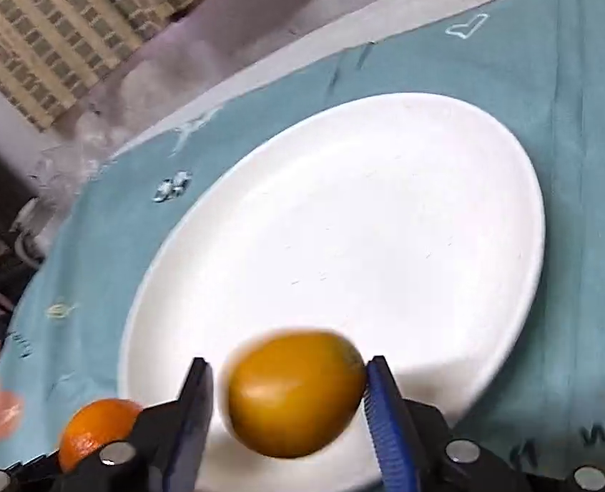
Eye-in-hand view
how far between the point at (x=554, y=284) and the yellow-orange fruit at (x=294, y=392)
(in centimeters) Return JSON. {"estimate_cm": 12.8}
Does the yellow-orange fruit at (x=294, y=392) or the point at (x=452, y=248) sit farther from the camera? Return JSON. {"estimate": "point at (x=452, y=248)"}
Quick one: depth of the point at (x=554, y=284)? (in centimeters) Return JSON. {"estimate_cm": 16.6}
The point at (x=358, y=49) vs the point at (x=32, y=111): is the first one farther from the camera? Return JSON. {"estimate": false}
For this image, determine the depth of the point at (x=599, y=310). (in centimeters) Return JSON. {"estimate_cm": 14.6}
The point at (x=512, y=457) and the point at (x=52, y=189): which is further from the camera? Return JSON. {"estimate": "point at (x=52, y=189)"}
